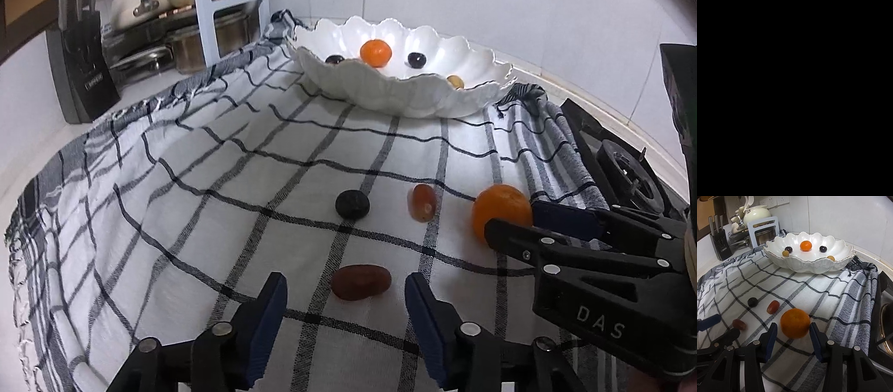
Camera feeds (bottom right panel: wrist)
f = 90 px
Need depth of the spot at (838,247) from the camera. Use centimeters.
28.7 cm.
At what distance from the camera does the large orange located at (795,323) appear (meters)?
0.115 m.
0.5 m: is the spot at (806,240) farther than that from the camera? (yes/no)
No.
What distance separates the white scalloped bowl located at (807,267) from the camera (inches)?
7.2 in.
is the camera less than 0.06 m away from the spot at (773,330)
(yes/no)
No.
